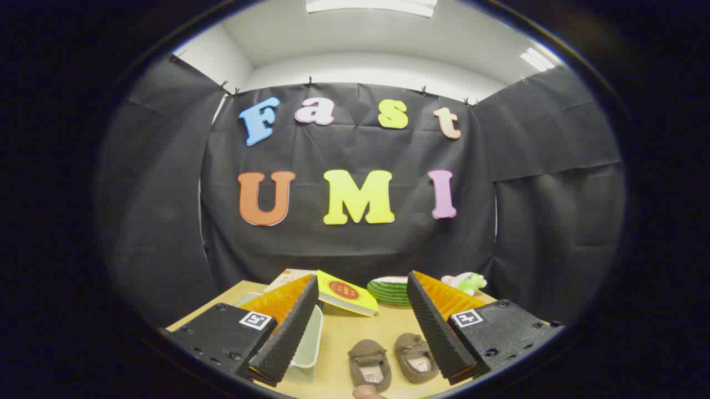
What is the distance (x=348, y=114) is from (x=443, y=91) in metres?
0.838

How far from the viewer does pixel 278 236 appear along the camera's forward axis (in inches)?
31.77

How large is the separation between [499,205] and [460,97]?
1021 millimetres

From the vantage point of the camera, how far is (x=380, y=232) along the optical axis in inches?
34.80

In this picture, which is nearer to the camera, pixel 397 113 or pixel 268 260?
pixel 268 260

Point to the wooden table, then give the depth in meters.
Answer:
(355, 332), 0.422 meters

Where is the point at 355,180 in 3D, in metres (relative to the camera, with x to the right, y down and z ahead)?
(-0.031, -0.152, 0.895)

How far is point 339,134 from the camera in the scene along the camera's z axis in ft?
2.947

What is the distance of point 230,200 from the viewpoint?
78.3 centimetres

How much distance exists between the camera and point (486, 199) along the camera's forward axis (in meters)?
0.980

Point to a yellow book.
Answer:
(346, 293)

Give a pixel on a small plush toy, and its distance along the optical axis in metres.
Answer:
(466, 282), 0.571 metres

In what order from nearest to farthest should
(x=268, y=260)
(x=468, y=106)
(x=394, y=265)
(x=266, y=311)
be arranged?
(x=266, y=311) < (x=268, y=260) < (x=394, y=265) < (x=468, y=106)

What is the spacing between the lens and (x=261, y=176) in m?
0.828

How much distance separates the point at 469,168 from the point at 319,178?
0.910 m

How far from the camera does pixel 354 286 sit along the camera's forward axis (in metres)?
0.644

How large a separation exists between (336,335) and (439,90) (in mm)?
1738

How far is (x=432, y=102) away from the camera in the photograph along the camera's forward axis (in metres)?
1.003

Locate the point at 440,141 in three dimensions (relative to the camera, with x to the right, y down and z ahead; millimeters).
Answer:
(479, -462, 972)

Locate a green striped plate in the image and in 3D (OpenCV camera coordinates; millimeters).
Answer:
[391,291], at (108, 351, 590)

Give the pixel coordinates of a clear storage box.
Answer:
[309, 343]
